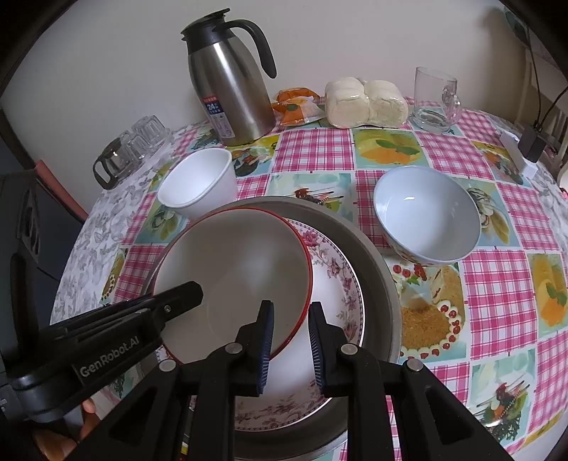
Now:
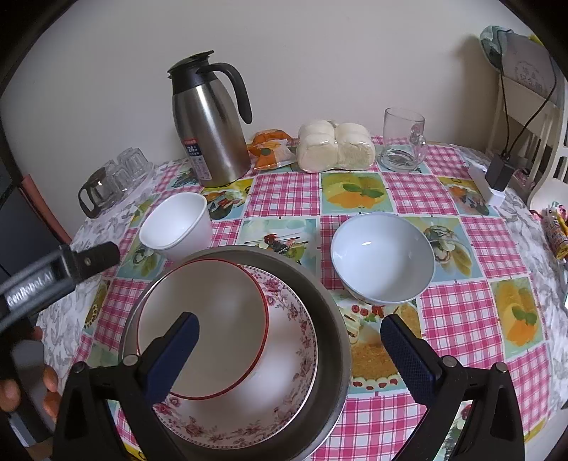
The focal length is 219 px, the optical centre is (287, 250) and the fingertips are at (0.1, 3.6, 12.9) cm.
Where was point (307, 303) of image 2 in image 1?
[351, 258]
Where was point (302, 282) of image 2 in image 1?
[344, 234]
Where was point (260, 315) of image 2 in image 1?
[301, 269]
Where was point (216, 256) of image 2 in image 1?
[246, 205]
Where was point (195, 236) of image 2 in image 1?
[219, 192]
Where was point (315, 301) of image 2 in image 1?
[359, 256]
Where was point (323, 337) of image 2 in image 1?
[367, 298]
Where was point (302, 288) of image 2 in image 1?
[345, 241]
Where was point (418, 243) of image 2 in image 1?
[461, 201]
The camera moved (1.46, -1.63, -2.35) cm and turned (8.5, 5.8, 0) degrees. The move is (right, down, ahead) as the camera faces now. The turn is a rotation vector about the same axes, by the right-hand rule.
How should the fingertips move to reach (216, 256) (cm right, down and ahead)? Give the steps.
Same point in image 1: (246, 205)
Lens distortion: too large to triangulate
Depth ≈ 22.9 cm
Right of the camera ≈ -7.7 cm
Down from the camera ≈ 0.7 cm
From the fingertips = (right, down, depth) - fingertips = (-7.7, 0.7, 22.9) - (0.1, 3.6, 12.9) = (-7.8, -2.9, 10.0) cm
Between the fingers? no
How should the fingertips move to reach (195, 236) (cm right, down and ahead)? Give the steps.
Same point in image 1: (219, 192)
Lens distortion: too large to triangulate
Depth ≈ 28.0 cm
Right of the camera ≈ -12.6 cm
Down from the camera ≈ -1.8 cm
From the fingertips = (right, down, depth) - fingertips = (-12.6, -1.8, 28.0) - (0.1, 3.6, 12.9) = (-12.7, -5.4, 15.1) cm
Between the fingers? no
